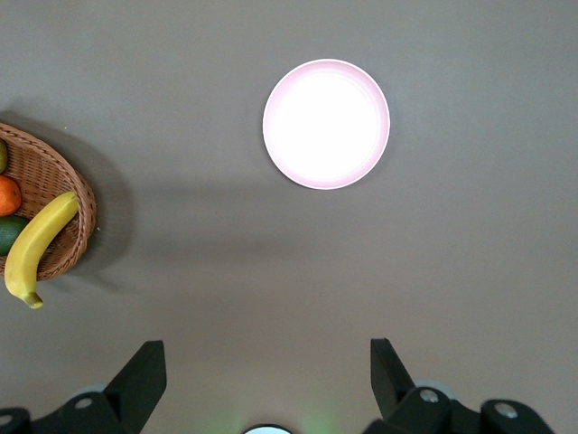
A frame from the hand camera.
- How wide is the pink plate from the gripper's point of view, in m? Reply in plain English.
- I'd estimate 0.197 m.
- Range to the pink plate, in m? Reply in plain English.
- Approximately 0.554 m.
